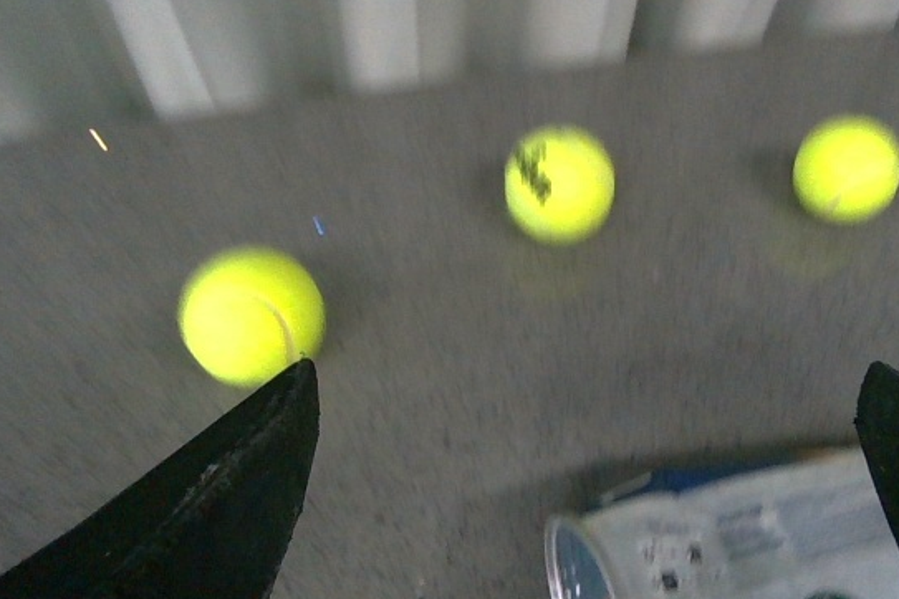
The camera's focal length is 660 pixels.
How far are you from the yellow ball at pixel x=252, y=306? Measure from the fingertips.
a. 5 inches
b. 10 inches

b.

Compute the distance along the gripper's forward axis from the finger tips to the can at pixel x=772, y=548.
a. 2 inches
b. 3 inches

b.

How far is the can at pixel x=772, y=548 laterally from where the fingertips are?
a. left by 3 inches
b. right by 3 inches

b.

